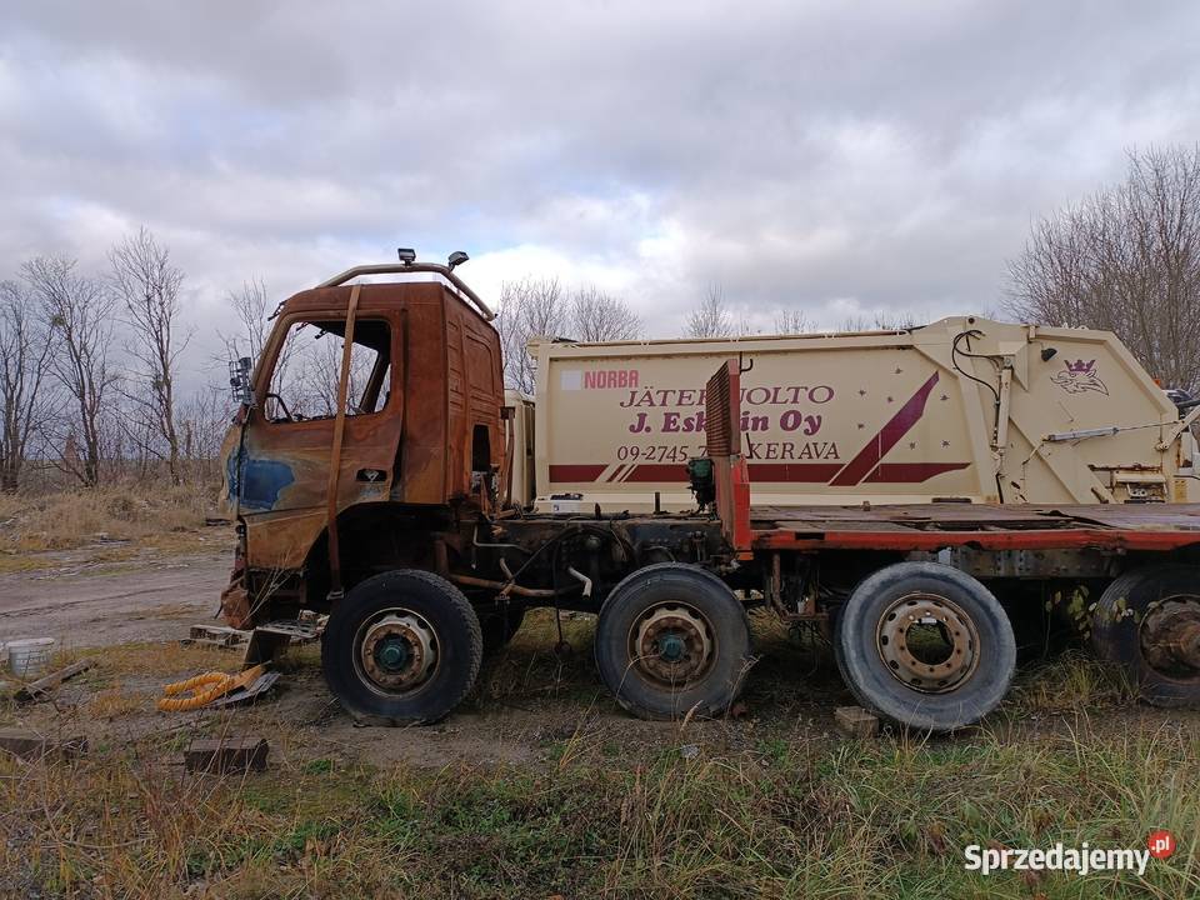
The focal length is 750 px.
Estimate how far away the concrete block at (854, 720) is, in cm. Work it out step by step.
Edge pixels: (835, 721), (879, 721)
Real size ≈ 25.3 cm
Size in the image = 879 − 835 = 44 px
Distance from the camera = focal length × real size ÷ size in the image = 750 × 25.3 ÷ 44 = 431.2 cm
